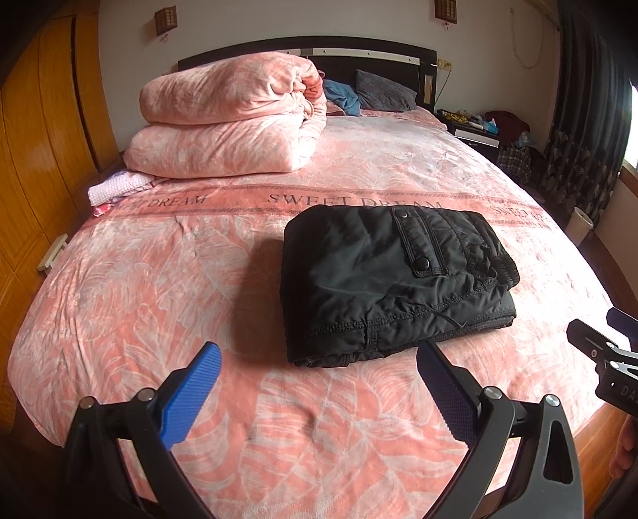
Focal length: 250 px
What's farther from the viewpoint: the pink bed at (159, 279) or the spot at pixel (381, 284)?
The pink bed at (159, 279) is deeper.
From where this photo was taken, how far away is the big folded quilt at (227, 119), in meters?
Roughly 0.555 meters.
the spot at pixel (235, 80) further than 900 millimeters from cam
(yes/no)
no
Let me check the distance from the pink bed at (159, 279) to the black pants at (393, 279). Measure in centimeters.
Around 38.9 centimeters, point to point.
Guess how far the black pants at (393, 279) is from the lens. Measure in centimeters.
Approximately 28.9 centimeters.
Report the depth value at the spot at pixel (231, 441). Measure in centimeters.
About 21.3 centimeters.
